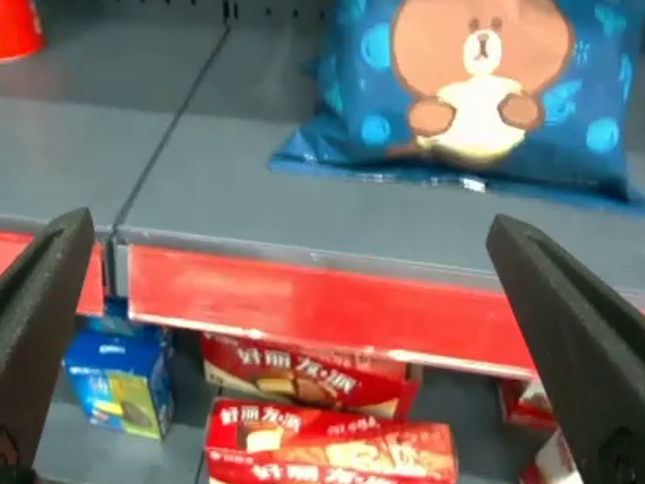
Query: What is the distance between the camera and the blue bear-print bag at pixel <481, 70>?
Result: roughly 262 millimeters
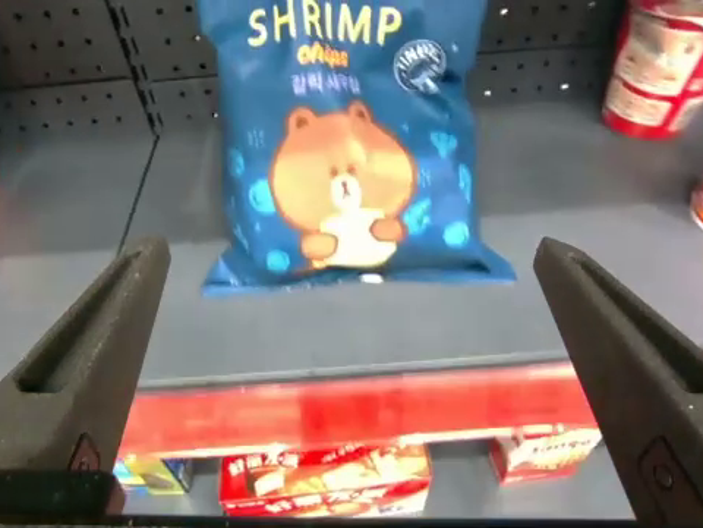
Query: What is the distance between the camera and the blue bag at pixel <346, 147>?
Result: roughly 269 millimeters
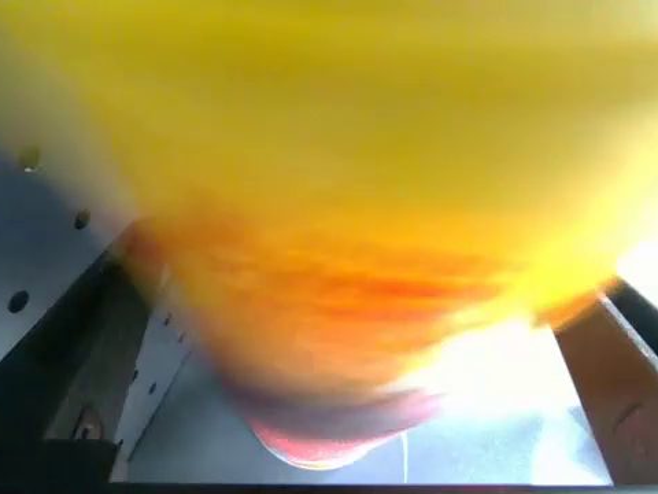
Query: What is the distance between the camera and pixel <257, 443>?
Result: roughly 190 millimeters
